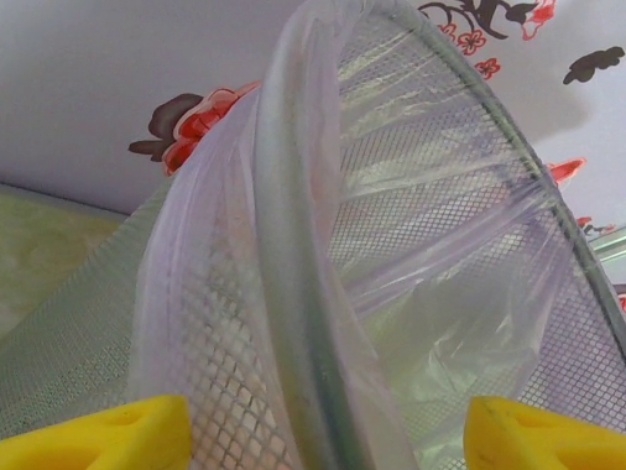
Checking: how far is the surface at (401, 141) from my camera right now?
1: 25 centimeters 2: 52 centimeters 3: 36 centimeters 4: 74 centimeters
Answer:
1
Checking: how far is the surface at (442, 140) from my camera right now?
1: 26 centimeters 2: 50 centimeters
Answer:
1
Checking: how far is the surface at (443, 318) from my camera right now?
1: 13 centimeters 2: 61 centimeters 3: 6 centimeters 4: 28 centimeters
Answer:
4
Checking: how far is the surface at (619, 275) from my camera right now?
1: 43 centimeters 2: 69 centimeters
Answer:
2
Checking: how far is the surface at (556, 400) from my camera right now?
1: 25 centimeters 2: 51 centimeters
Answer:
1
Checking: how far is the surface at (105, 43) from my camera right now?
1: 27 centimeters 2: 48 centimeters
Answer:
1
